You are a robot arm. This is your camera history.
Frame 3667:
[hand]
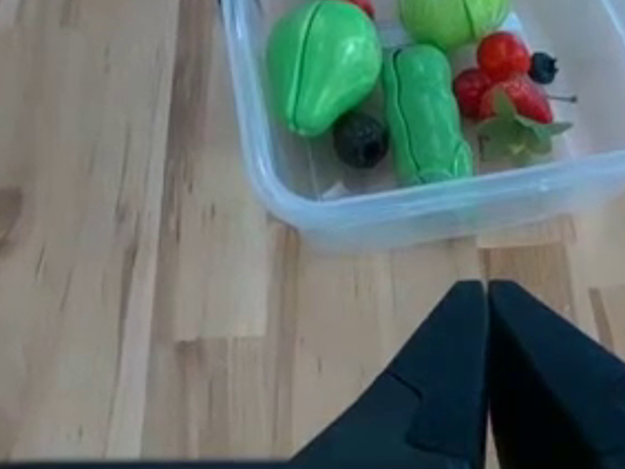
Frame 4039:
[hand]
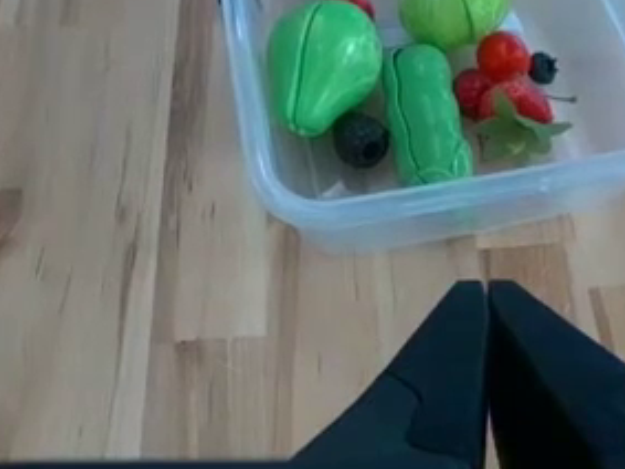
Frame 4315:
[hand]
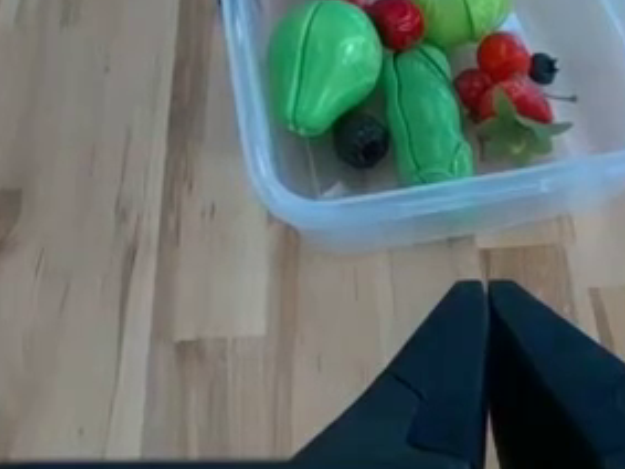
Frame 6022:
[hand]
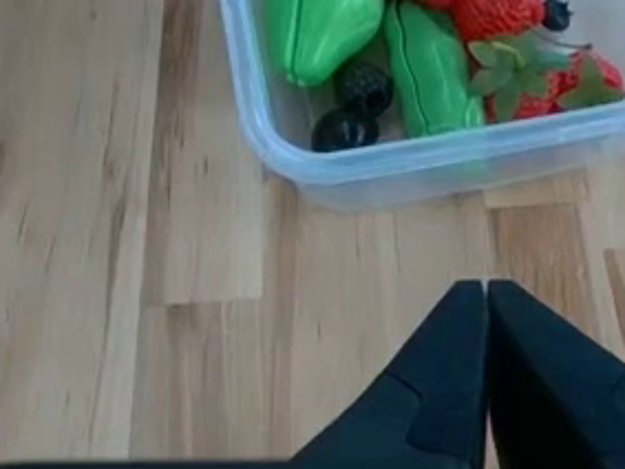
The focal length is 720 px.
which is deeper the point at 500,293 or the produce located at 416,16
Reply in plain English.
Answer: That's the produce located at 416,16.
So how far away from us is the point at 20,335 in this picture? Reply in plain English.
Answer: 10.8 inches or so.
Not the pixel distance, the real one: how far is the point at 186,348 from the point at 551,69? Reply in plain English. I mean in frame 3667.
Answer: 8.1 inches
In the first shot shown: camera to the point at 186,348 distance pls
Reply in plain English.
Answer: It's 11.4 inches away.
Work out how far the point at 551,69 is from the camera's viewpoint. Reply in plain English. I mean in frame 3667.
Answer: It's about 13.0 inches away.
